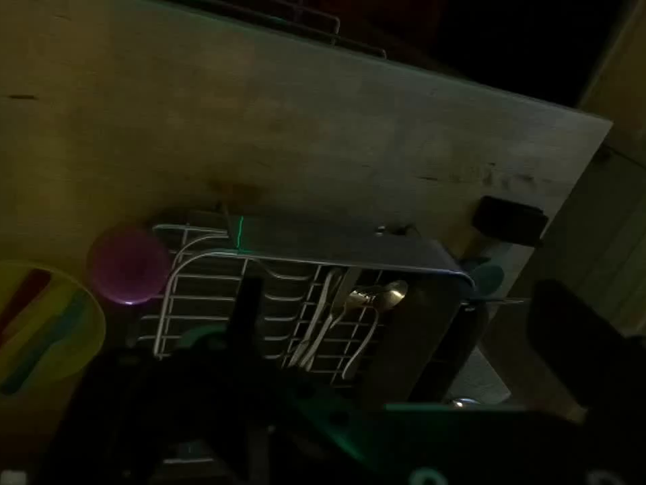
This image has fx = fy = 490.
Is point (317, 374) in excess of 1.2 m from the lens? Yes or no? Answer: no
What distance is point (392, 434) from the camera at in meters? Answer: 0.078
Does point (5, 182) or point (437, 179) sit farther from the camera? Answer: point (437, 179)
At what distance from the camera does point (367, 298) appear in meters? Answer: 0.613
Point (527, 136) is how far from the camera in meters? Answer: 0.621
